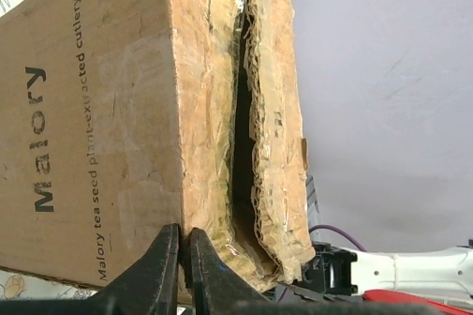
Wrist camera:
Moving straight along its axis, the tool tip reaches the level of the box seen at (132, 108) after 0.04 meters.
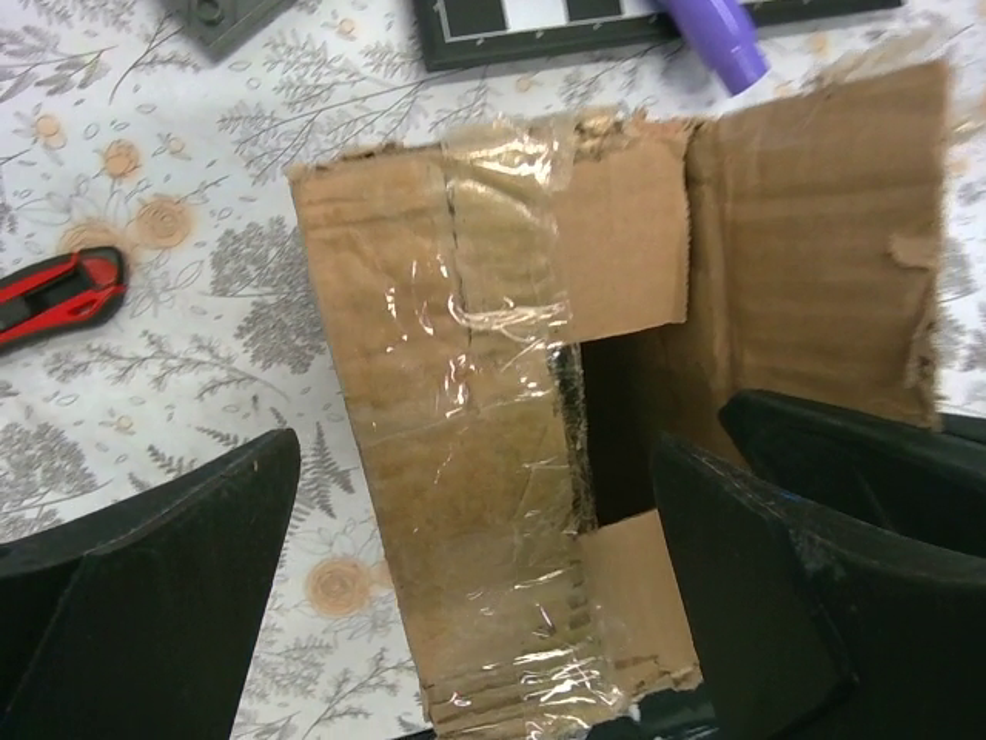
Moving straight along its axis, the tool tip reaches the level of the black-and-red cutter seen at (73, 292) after 0.15 meters.
